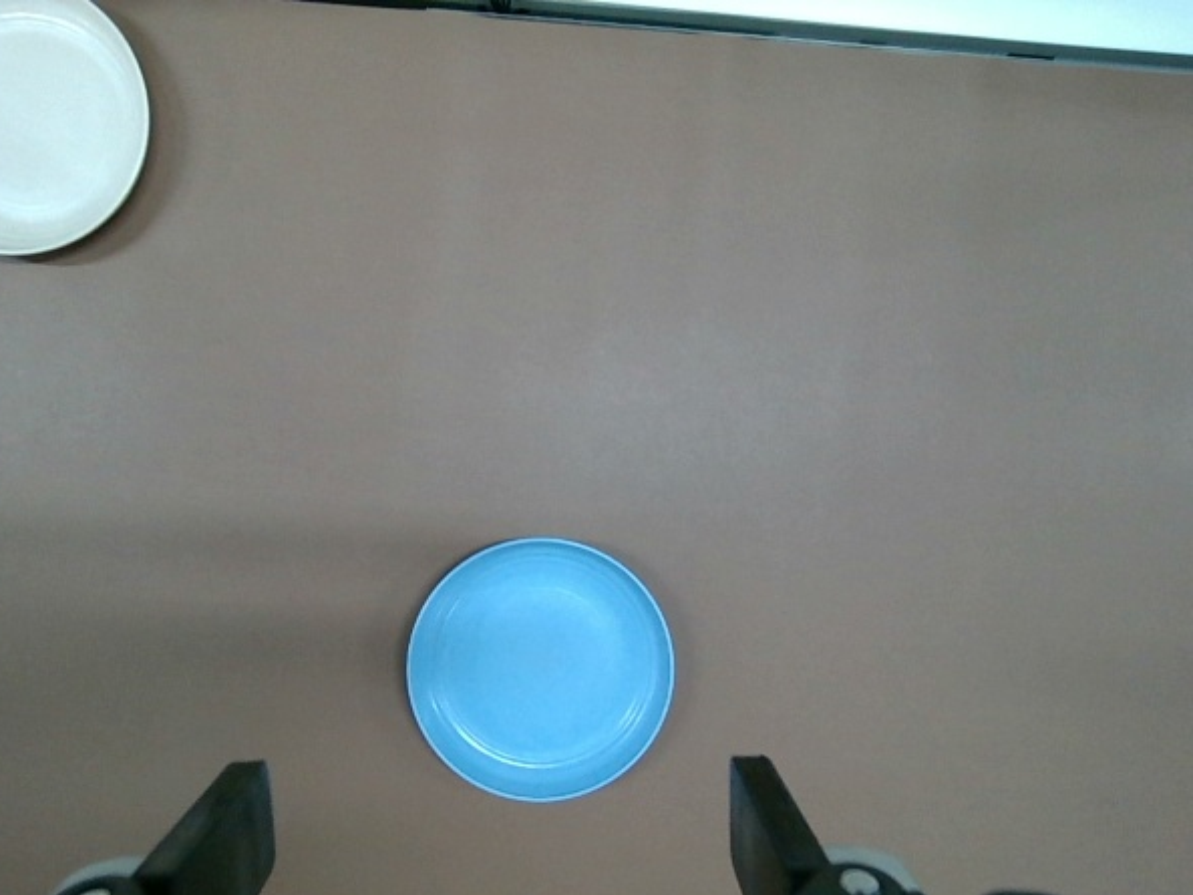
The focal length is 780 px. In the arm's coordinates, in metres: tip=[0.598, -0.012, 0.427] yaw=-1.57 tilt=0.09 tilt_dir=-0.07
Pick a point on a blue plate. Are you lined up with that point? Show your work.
Blue plate: at (540, 668)
Where the gripper would land: (531, 553)
Gap right in the picture ≈ 0.006 m
Gap up in the picture ≈ -0.089 m
Picture right, in the arm's axes = (cos(yaw), sin(yaw)) = (cos(-1.57), sin(-1.57)) = (0.001, -1.000)
Picture up, in the arm's axes = (-sin(yaw), cos(yaw)) = (1.000, 0.001)
Move = gap right · picture right + gap up · picture up = 0.006 · (0.001, -1.000) + (-0.089) · (1.000, 0.001) = (-0.089, -0.006) m
Goal = tip + move = (0.598, -0.012) + (-0.089, -0.006) = (0.509, -0.018) m
Distance to move = √((-0.089)² + (-0.006)²) = 0.089 m
Lined up (within 0.02 m)? 0.089 ≥ 0.02, so no
